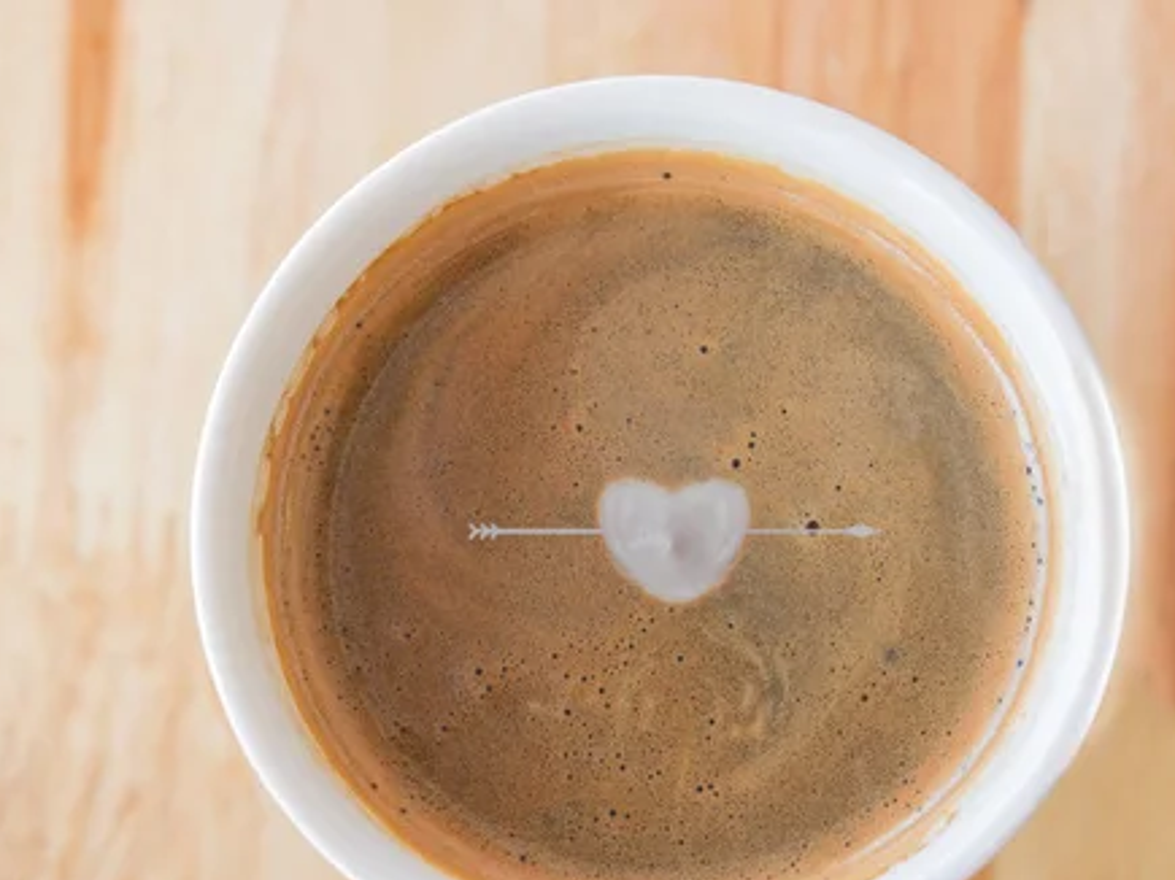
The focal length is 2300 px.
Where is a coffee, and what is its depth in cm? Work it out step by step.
Position in the image: (541, 606)
Edges: (276, 643), (1022, 433)
Size in the image = sqrt((1022 - 276)^2 + (643 - 433)^2) = 775 px
Real size ≈ 7.9 cm
Distance = focal length * real size / size in the image = 2300 * 7.9 / 775 = 23.4 cm
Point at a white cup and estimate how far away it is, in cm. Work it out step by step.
Position in the image: (865, 184)
Edges: (193, 533), (1125, 508)
Size in the image = sqrt((1125 - 193)^2 + (533 - 508)^2) = 932 px
Real size ≈ 8.6 cm
Distance = focal length * real size / size in the image = 2300 * 8.6 / 932 = 21.2 cm
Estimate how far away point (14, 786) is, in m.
0.237
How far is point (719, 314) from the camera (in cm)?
23.7
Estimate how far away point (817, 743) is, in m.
0.236
